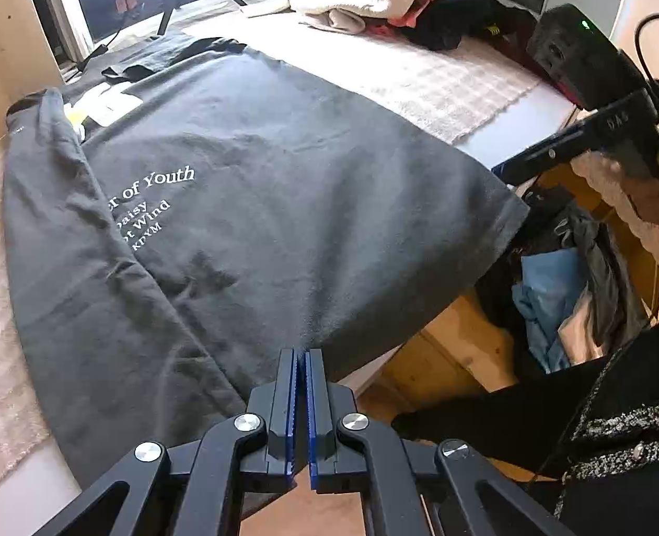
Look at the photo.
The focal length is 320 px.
Measured in 3D, the distance from the spot at pixel x=83, y=129 to the spot at pixel x=192, y=482 is 37.7 cm.
The distance between the lens and the spot at pixel x=192, y=482 is 5.3 cm.
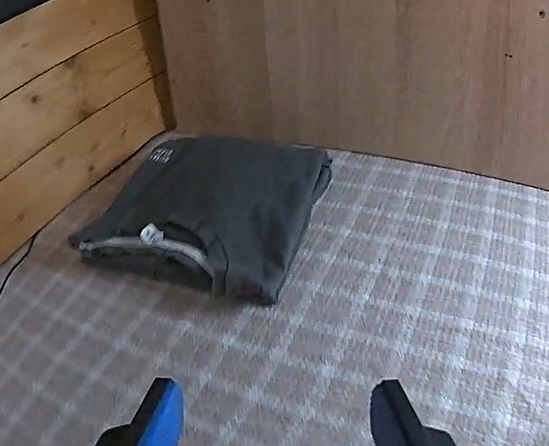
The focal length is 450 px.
Measured in 3D, the distance from the spot at pixel x=260, y=94 to the spot at pixel x=268, y=113 is 2.9 cm.
The distance between the lens and the spot at pixel x=409, y=84 is 47.9 cm.
